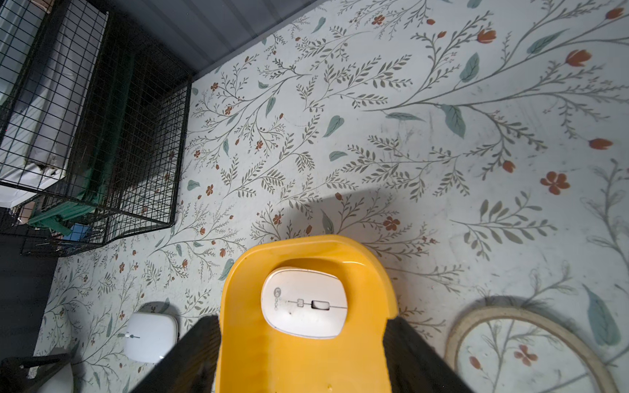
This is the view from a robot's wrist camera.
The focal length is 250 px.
farther from viewpoint point (214, 109) vs point (258, 326):
point (214, 109)
depth of point (95, 127) (cm):
34.2
Distance (point (33, 204), point (30, 157)) (cm):
21.4
point (275, 302) depth (cm):
24.8
nearest pick (point (383, 110), point (33, 204)):
point (383, 110)
point (30, 157) camera range (cm):
25.3
direct distance point (95, 127)–point (275, 302) (cm):
35.4
point (383, 110) → point (214, 109) length (cm):
29.8
